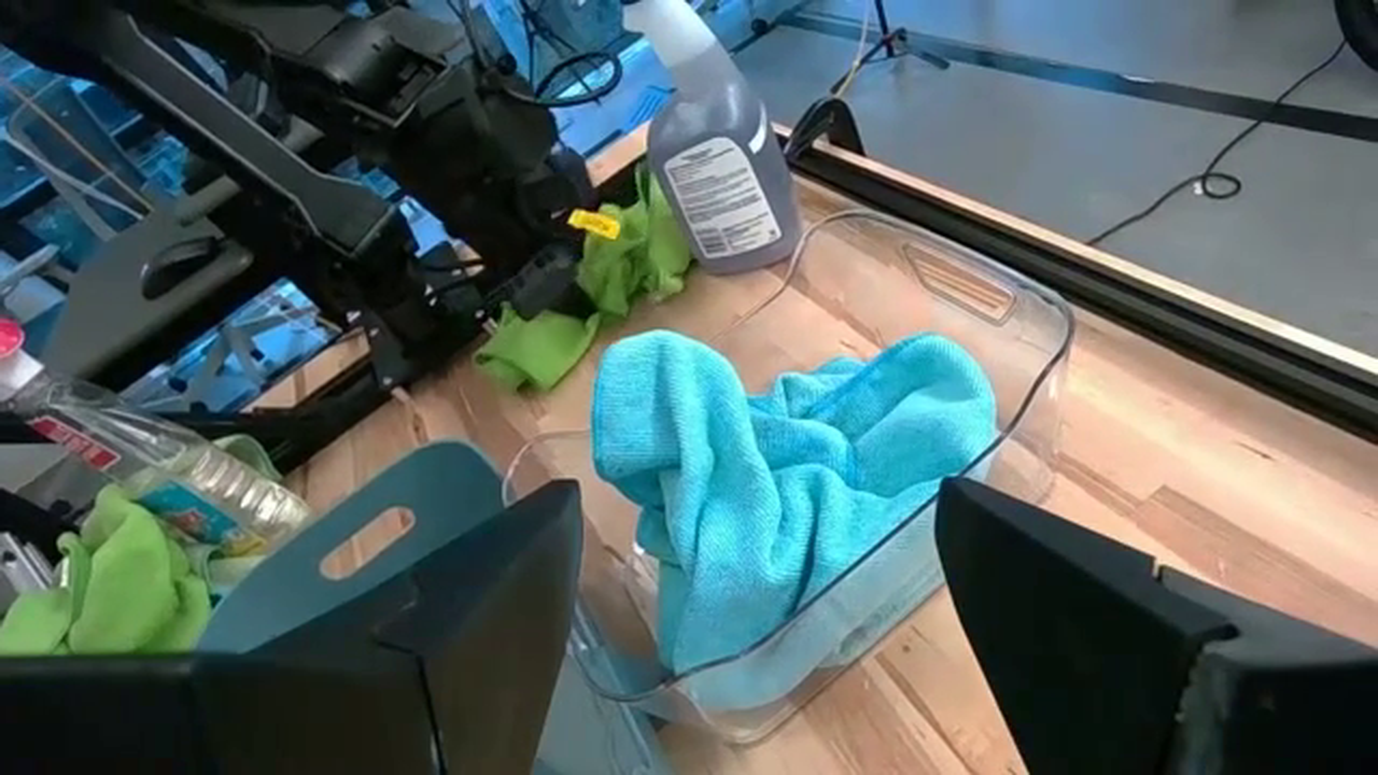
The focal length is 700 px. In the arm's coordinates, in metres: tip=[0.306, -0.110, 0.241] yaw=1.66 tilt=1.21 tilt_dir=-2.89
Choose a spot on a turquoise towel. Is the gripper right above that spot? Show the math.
Turquoise towel: pixel (752, 485)
Spot straight below the gripper: below the picture
Offset right in the picture ≈ -0.054 m
Offset up in the picture ≈ 0.130 m
Picture right, in the arm's axes = (cos(yaw), sin(yaw)) = (cos(1.66), sin(1.66)) = (-0.089, 0.996)
Picture up, in the arm's axes = (-sin(yaw), cos(yaw)) = (-0.996, -0.089)
Move = offset right × picture right + offset up × picture up = -0.054 × (-0.089, 0.996) + 0.130 × (-0.996, -0.089) = (-0.125, -0.065) m
New position = tip + move = (0.306, -0.110) + (-0.125, -0.065) = (0.181, -0.175) m
Length of the move = √((-0.125)² + (-0.065)²) = 0.141 m
Lined up (within 0.02 m)? 0.141 ≥ 0.02, so no
